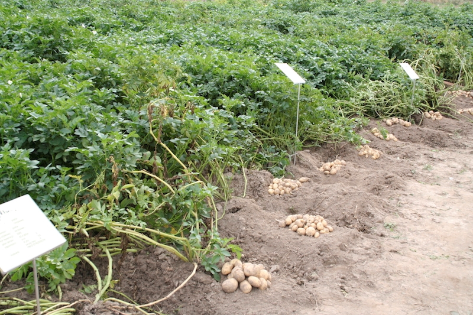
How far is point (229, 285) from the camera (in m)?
2.645
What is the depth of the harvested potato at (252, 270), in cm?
272.1
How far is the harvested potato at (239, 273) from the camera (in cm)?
269.1
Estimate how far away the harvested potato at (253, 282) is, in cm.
266.2
